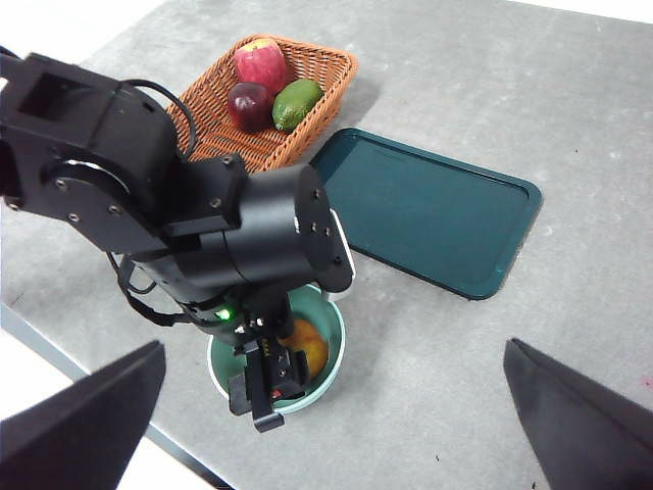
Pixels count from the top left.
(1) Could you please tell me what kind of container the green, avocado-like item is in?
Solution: A woven brown basket
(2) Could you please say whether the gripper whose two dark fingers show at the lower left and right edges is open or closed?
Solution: The gripper is open, with its fingers wide apart.
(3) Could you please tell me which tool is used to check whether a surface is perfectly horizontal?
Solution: A spirit level
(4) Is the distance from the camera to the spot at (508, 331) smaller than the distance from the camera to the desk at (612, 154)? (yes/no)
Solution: Yes
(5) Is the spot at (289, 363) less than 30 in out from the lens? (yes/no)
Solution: Yes
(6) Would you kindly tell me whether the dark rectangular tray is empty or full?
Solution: Empty
